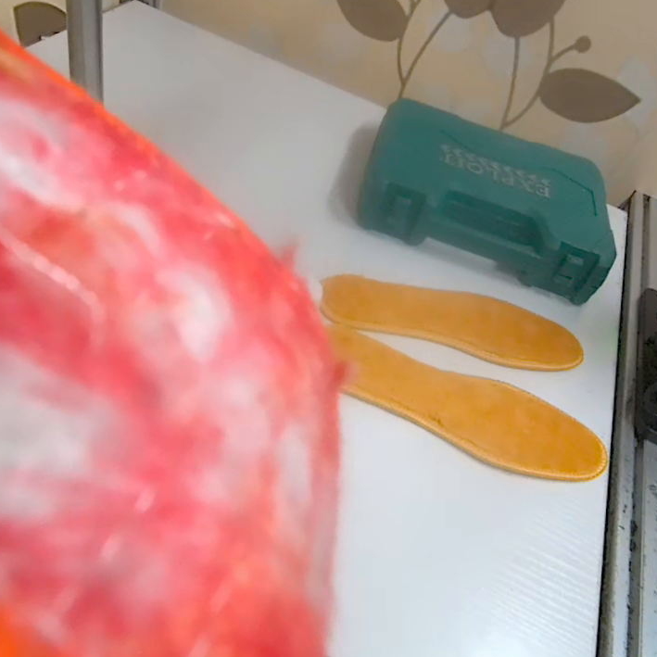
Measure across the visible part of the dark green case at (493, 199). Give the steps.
Actual span ≈ 24.1 cm
Edges: (370, 156), (615, 243)
Span in the image = √((615 − 370)² + (243 − 156)²) = 260 px
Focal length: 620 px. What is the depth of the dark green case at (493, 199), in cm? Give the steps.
Depth = focal length × actual span / span in the image = 620 × 24.1 / 260 = 57.5 cm
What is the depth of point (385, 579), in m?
0.374
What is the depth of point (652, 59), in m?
0.702
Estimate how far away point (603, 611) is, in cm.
39.4
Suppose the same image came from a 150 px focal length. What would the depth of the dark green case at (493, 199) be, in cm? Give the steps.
Depth = focal length × actual span / span in the image = 150 × 24.1 / 260 = 13.9 cm
